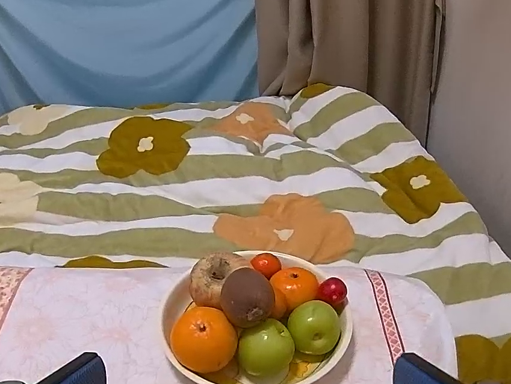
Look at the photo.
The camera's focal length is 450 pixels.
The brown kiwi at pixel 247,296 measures 4.8 centimetres across.
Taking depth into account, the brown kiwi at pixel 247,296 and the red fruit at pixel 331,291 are 10.2 centimetres apart.
